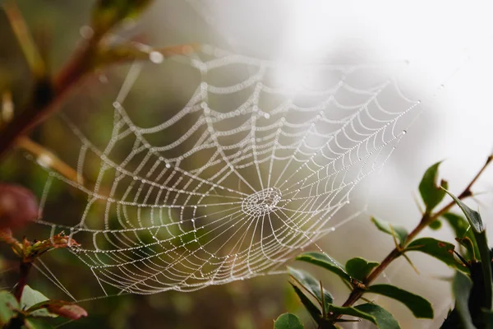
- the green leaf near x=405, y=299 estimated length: 2.6 centimeters
